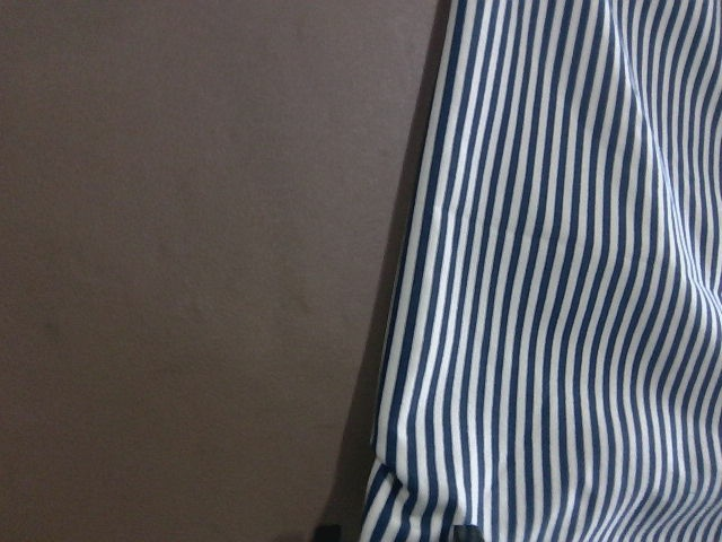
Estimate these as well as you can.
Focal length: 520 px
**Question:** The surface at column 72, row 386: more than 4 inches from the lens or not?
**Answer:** yes

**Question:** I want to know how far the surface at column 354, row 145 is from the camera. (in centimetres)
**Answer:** Estimated at 16.7 centimetres.

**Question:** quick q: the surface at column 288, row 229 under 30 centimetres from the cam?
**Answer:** yes

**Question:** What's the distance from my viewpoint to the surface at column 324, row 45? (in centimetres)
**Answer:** It's roughly 16.6 centimetres from the lens.

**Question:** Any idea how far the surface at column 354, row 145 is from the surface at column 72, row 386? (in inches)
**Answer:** The distance is about 4.2 inches.

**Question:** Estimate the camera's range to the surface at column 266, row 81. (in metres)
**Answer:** Depth: 0.160 metres.

